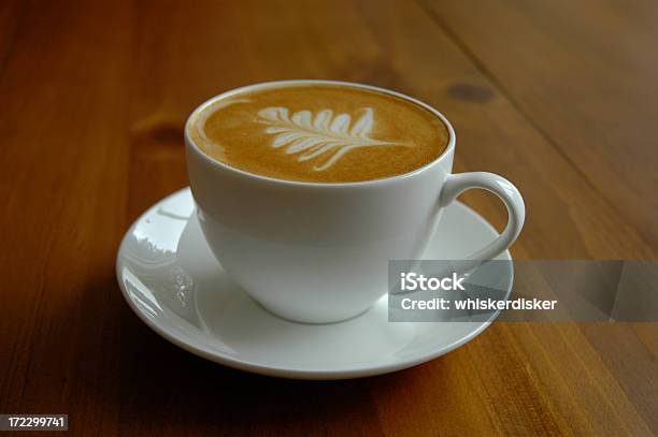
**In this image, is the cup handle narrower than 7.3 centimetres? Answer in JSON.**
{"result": true}

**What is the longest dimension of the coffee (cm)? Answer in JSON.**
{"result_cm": 10.2}

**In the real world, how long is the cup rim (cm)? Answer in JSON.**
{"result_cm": 10.3}

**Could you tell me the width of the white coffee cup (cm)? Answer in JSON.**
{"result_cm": 8.8}

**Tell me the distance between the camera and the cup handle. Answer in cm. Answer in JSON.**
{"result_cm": 43.7}

